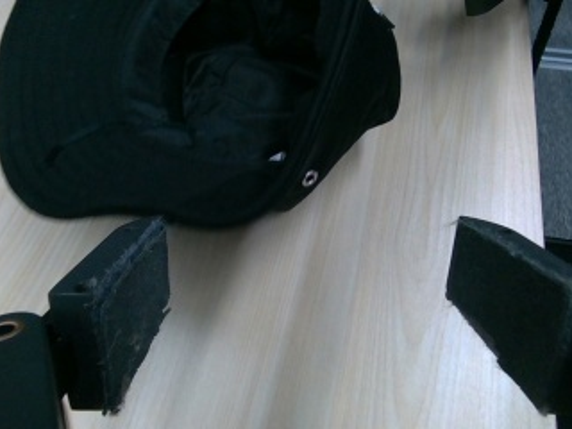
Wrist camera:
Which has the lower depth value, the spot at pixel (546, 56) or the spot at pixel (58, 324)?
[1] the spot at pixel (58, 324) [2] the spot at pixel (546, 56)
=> [1]
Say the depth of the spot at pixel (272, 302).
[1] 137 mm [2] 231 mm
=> [2]
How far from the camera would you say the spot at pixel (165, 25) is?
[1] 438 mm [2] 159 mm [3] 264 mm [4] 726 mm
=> [3]
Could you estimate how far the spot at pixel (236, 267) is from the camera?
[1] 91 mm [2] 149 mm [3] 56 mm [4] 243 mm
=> [4]
